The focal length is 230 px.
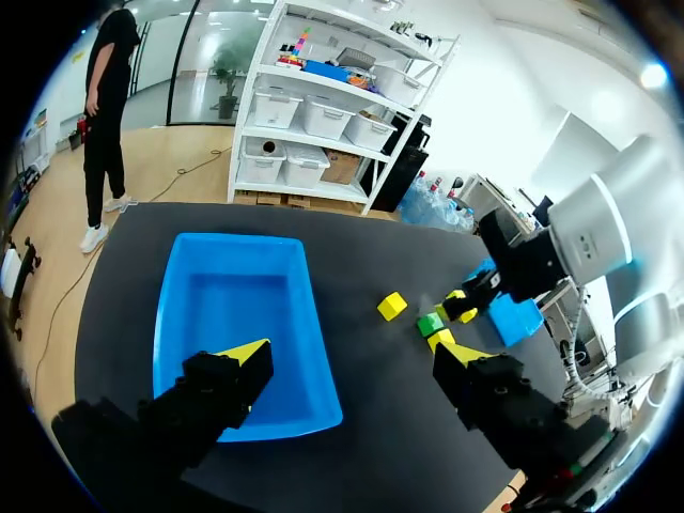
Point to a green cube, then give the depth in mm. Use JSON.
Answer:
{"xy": [429, 325], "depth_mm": 347}

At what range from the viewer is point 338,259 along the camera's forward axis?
0.400m

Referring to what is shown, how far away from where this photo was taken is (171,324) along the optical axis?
17.6cm

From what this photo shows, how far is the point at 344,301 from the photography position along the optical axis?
34.4cm

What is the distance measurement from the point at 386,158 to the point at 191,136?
6.806 feet

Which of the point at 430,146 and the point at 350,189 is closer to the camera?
the point at 350,189

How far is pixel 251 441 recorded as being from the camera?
0.530 ft

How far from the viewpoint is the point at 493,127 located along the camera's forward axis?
1.902 m

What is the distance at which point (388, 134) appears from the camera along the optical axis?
54.79 inches

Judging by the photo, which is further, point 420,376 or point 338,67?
point 338,67

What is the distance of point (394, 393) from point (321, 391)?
129mm

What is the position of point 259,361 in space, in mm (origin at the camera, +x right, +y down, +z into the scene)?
(-44, 48, 93)

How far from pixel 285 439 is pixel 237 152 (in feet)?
4.893

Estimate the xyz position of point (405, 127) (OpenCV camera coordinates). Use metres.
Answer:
(0.416, -1.049, 1.509)

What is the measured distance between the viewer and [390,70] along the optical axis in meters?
1.057

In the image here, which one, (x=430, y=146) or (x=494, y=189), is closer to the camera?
(x=430, y=146)

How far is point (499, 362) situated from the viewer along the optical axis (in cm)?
7.0

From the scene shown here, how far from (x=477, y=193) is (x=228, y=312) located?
122.41 inches
